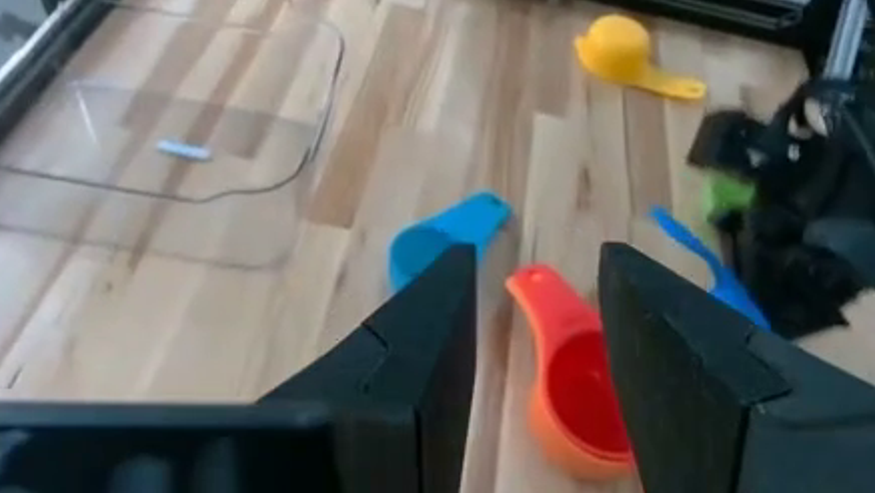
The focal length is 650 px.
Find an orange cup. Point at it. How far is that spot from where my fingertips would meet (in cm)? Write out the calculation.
Where the fingertips would meet: pixel (546, 275), depth: about 11.0 cm
Orange cup: pixel (573, 407), depth: about 41.1 cm
Ahead = object depth - fingertip depth = 41.1 - 11.0 = 30.1 cm
Right of the fingertips: about 4.5 cm
Down from the fingertips: about 13.7 cm
Total distance = sqrt(ahead^2 + right^2 + down^2) = sqrt(30.1^2 + 4.5^2 + 13.7^2) = 33.4 cm
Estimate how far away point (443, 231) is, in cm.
48.3
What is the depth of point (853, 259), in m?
0.27
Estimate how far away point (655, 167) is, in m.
0.60
